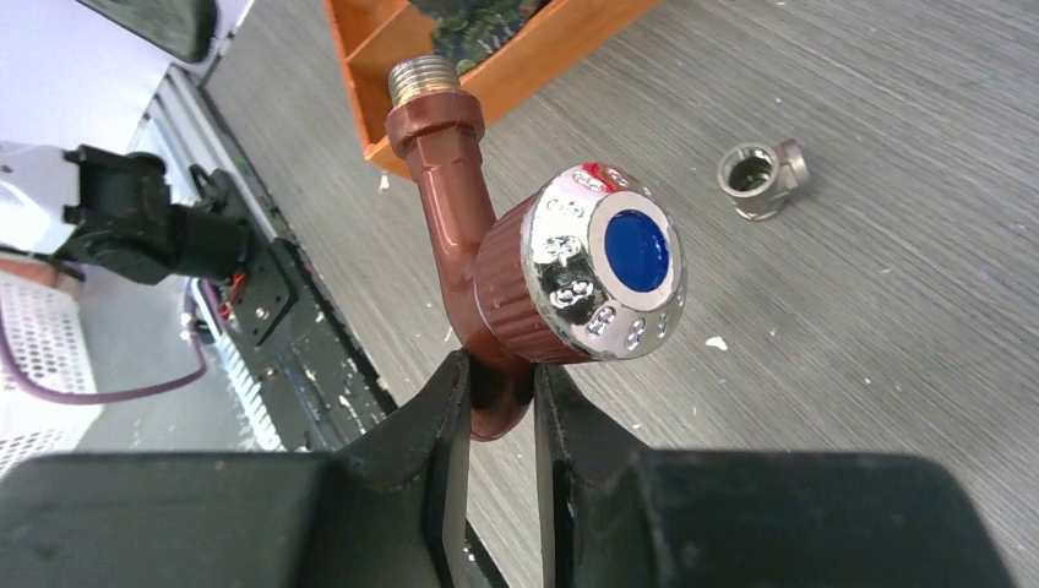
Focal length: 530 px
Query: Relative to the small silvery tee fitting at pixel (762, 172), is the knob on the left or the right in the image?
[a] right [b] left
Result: [b] left
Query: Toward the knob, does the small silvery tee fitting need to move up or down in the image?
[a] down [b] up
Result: [a] down
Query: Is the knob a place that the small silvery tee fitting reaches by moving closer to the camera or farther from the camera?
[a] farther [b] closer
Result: [b] closer
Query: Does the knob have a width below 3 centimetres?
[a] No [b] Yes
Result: [a] No
